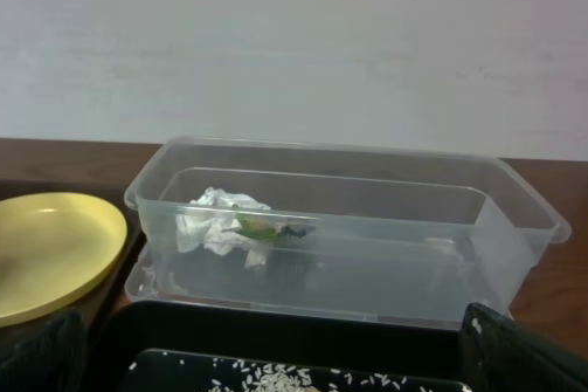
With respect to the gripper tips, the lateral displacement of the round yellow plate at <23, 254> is 23.5 cm to the left.
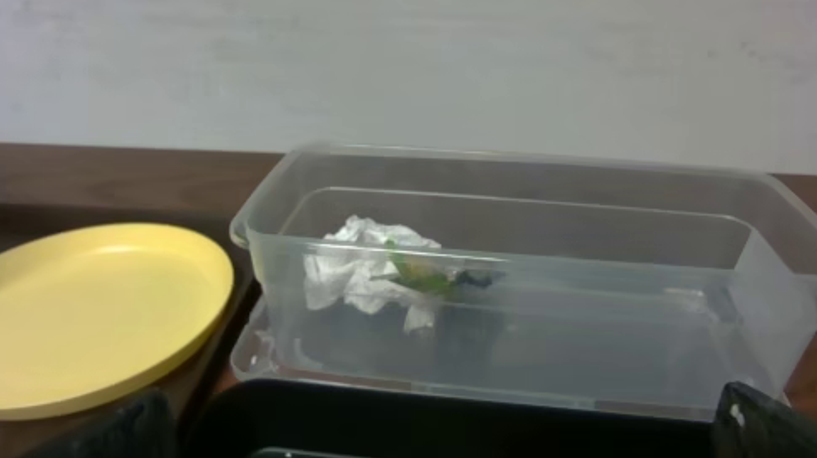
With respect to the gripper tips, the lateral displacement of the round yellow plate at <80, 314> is 23.7 cm to the left.
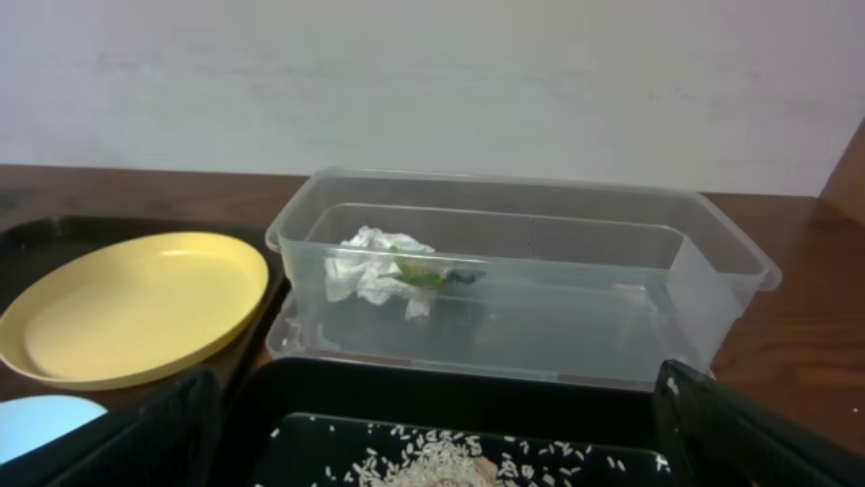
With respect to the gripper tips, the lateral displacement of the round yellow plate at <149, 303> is 23.5 cm to the left.
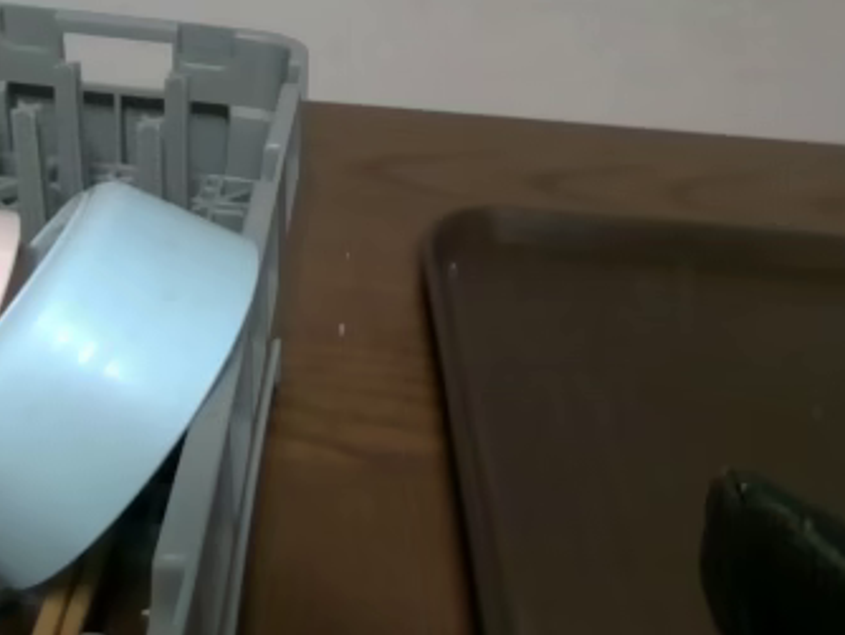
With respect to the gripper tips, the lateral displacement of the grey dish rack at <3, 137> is 18.0 cm to the left.
